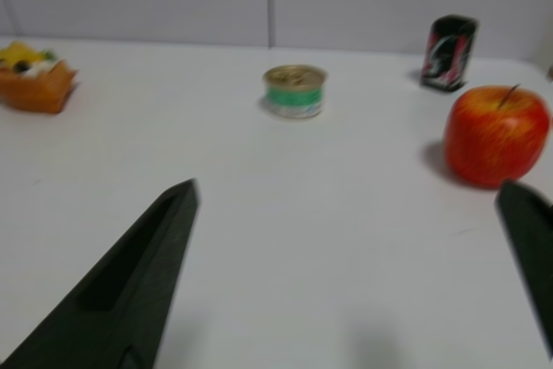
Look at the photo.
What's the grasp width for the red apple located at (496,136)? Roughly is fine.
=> Approx. 7 centimetres
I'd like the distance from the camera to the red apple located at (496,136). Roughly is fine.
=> Approx. 29 centimetres
